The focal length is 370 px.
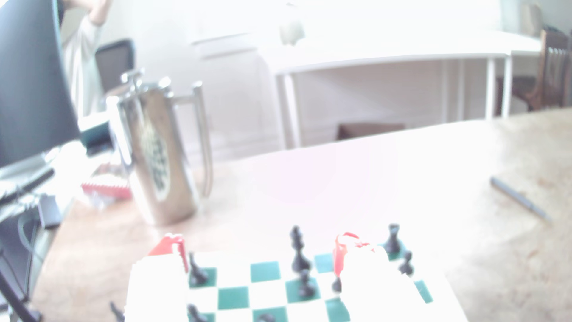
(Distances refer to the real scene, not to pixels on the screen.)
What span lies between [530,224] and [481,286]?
5.09 inches

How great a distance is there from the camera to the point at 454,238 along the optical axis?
367 millimetres

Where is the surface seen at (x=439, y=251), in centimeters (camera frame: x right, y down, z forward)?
(14.6, 8.8, 35.4)

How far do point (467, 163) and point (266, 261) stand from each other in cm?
31.9

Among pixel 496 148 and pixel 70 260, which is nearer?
pixel 70 260

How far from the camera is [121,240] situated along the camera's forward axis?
0.410m

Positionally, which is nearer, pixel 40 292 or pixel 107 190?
pixel 40 292

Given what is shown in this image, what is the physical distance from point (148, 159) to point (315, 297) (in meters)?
0.231

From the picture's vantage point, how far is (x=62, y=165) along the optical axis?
0.602m

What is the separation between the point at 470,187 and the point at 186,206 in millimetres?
364

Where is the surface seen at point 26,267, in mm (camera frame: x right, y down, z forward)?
(-394, 143, 356)

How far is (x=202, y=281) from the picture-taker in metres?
0.350

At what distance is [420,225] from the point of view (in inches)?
15.43

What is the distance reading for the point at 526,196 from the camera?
16.06 inches

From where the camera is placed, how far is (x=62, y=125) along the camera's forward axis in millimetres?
489

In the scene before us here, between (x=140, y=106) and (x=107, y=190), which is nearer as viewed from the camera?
(x=140, y=106)

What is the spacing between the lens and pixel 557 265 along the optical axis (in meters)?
0.297

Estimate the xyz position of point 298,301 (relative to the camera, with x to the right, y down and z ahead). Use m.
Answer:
(-0.001, 0.123, 0.322)

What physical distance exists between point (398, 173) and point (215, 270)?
0.892 ft

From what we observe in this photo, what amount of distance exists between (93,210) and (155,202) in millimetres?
153

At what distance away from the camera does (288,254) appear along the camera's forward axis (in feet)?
1.228
